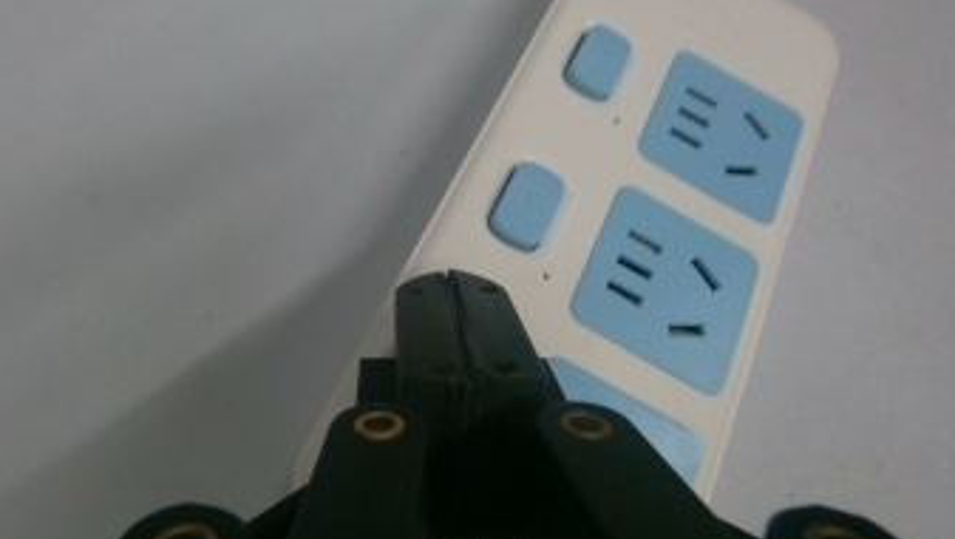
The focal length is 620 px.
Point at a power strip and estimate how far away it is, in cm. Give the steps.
Pixel: (619, 208)
Endpoints: (496, 110), (778, 269)
Size in pixels = √((778 − 496)² + (269 − 110)²) = 324 px
True size ≈ 7.0 cm
Depth = focal length × true size / size in pixels = 620 × 7.0 / 324 = 13.4 cm
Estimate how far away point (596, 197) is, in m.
0.13
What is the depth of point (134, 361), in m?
0.13
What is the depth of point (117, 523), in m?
0.12
